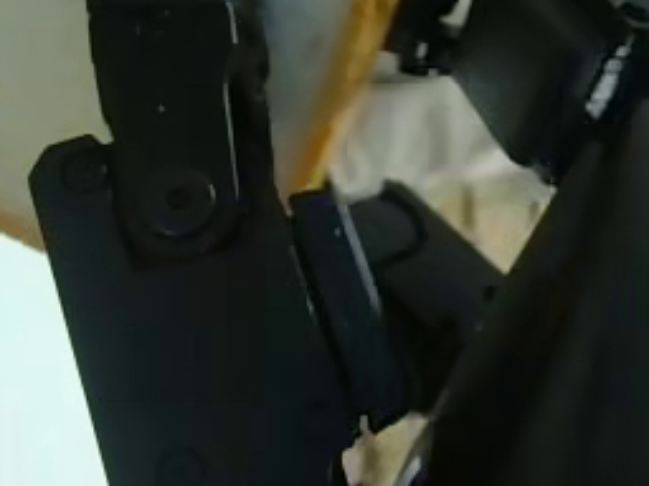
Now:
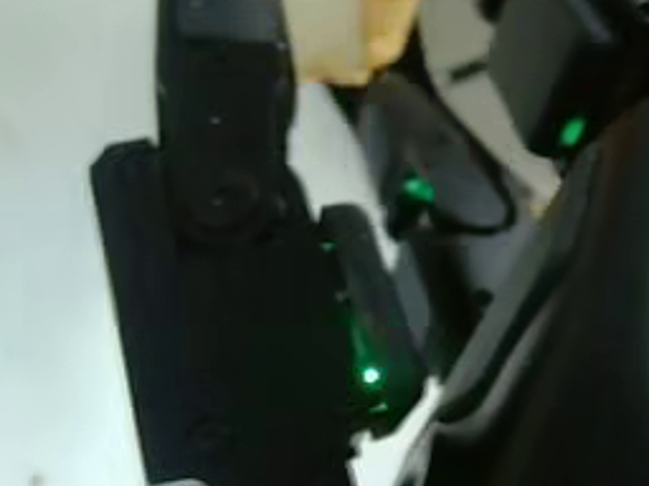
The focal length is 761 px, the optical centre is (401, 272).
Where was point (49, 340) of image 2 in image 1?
out of view
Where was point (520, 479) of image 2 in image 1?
on the gripper
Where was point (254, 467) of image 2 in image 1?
on the gripper
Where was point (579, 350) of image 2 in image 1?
on the gripper
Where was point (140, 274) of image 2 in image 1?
on the gripper
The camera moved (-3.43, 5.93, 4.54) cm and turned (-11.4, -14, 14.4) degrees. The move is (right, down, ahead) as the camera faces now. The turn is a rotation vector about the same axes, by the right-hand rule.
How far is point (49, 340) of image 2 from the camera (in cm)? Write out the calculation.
Same point in image 1: out of view, so can't triangulate
Depth by eye: about 26.1 cm
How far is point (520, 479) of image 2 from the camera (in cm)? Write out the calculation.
Same point in image 1: it moves with the camera, so can't triangulate
Depth by eye: about 5.8 cm
